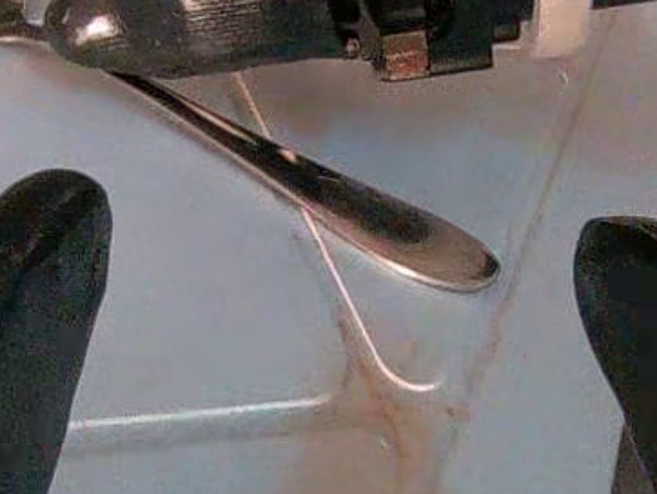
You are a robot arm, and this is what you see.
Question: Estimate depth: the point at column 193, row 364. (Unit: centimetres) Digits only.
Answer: 13.7

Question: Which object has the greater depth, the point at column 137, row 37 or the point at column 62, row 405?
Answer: point at column 137, row 37

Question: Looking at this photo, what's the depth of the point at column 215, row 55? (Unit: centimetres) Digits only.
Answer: 15.3

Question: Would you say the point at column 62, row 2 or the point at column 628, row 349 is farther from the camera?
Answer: point at column 62, row 2

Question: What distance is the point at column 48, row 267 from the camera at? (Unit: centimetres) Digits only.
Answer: 7.6

